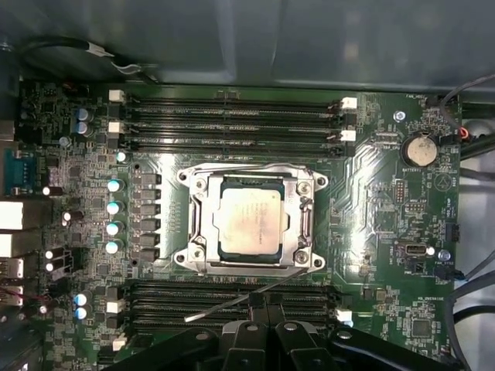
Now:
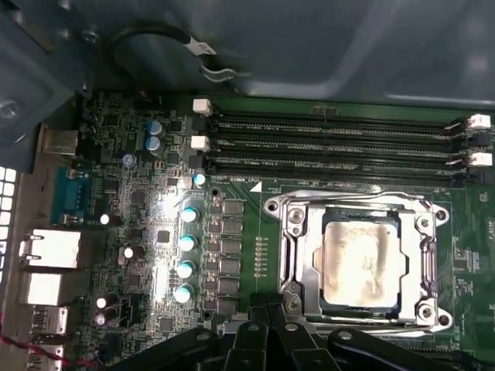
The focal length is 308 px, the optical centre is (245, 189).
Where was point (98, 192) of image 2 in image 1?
[42, 168]
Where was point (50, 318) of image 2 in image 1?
[10, 266]
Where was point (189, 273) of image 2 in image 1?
[116, 231]
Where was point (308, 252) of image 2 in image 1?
[210, 213]
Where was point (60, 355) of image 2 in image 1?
[21, 292]
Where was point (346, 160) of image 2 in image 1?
[244, 137]
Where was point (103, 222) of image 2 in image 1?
[45, 193]
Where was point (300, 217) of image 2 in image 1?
[203, 186]
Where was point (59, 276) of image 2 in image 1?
[11, 235]
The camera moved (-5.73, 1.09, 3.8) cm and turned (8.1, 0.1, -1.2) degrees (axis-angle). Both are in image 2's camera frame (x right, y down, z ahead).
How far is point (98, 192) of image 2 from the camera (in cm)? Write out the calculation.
Same point in image 1: (42, 168)
Lens distortion: small
With the camera's turn undone = (42, 168) rotated by (-8.1, -0.1, 1.2) degrees = (41, 207)
Parallax in x = 41 - 98 = -57 px
Pixels from centre = 41 - 245 = -204 px
Depth = (focal length * move right - pixels from centre * move ahead) / parallax = (308 * (-5.73) - (-204) * 3.8) / (-57) = (-1764.84 - (-775.2)) / (-57) = -989.64 / (-57) = 17.4 cm
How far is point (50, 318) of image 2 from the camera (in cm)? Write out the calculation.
Same point in image 1: (10, 266)
Lens distortion: small
With the camera's turn undone = (10, 266) rotated by (-8.1, -0.1, 1.2) degrees = (-4, 309)
Parallax in x = -4 - 50 = -54 px
Pixels from centre = -4 - 245 = -249 px
Depth = (focal length * move right - pixels from centre * move ahead) / parallax = (308 * (-5.73) - (-249) * 3.8) / (-54) = (-1764.84 - (-946.2)) / (-54) = -818.64 / (-54) = 15.2 cm
